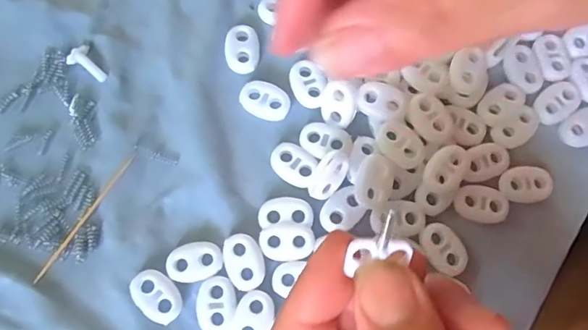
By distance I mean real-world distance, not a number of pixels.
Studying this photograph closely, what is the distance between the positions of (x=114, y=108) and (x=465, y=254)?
0.161 meters

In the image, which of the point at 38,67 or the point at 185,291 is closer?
the point at 185,291

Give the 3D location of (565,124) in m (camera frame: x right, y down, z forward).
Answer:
(0.119, -0.018, 0.216)

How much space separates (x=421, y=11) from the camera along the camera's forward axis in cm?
11.8

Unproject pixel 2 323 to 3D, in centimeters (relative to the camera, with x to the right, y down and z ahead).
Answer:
(-11.3, 6.1, 19.1)

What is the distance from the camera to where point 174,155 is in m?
0.209

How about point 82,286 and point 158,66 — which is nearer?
point 82,286

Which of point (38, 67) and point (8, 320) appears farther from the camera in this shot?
point (38, 67)

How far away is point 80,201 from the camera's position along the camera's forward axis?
0.205 metres

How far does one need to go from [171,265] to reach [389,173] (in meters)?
0.094

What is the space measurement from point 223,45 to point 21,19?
0.300 ft

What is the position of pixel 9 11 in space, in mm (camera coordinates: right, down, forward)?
(-128, -69, 223)

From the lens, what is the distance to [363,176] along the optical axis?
0.201 meters

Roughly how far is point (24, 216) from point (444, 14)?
17.8cm

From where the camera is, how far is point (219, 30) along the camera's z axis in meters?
0.222

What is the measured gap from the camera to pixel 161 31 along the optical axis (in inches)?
8.86

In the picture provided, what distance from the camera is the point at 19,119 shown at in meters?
0.213

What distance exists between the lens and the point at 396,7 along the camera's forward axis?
12.0cm

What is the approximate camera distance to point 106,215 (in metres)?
0.204

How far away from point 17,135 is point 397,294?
174 mm

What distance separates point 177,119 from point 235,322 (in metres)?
0.088
